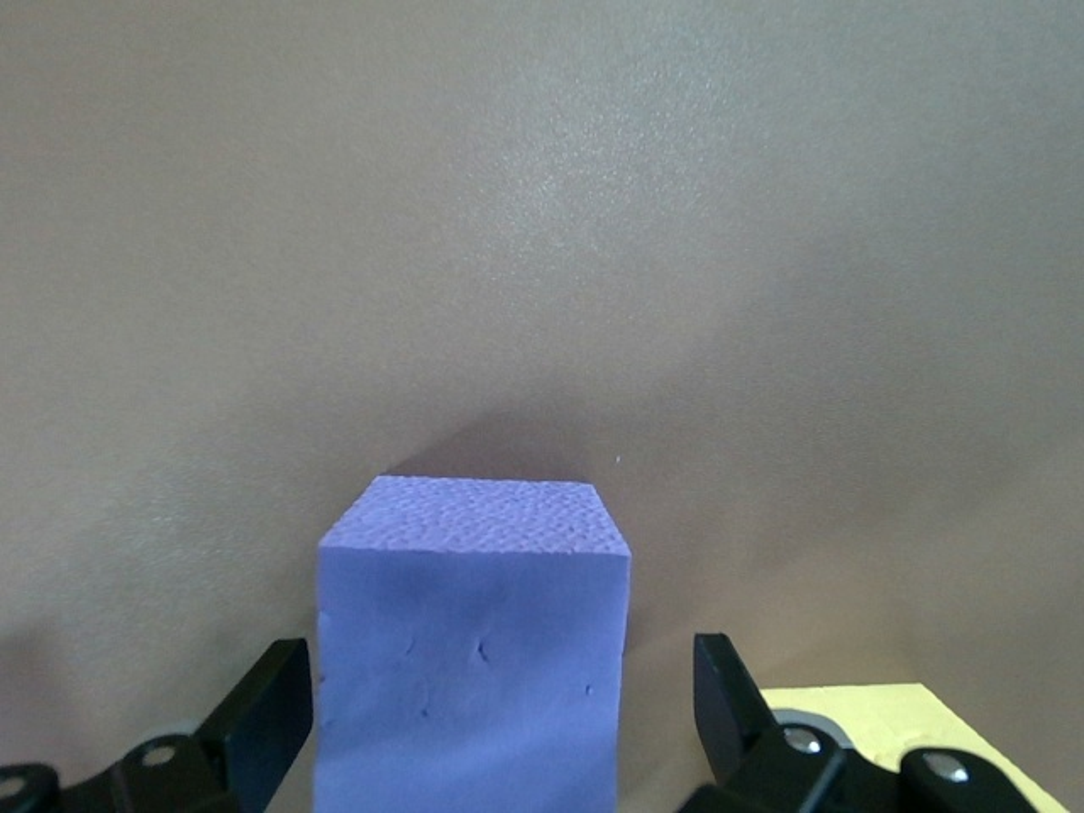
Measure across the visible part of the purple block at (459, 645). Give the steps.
True size: about 5.9 cm
Edge pixels: (321, 643), (622, 648)
Size in the image = sqrt((622 - 321)^2 + (648 - 643)^2) = 301 px
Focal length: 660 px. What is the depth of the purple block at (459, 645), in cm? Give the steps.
Distance from the camera = focal length * true size / size in the image = 660 * 5.9 / 301 = 12.9 cm
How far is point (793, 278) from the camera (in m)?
0.179
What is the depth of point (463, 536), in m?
0.135
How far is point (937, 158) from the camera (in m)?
0.177
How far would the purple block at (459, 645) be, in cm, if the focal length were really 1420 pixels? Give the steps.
Distance from the camera = focal length * true size / size in the image = 1420 * 5.9 / 301 = 27.8 cm
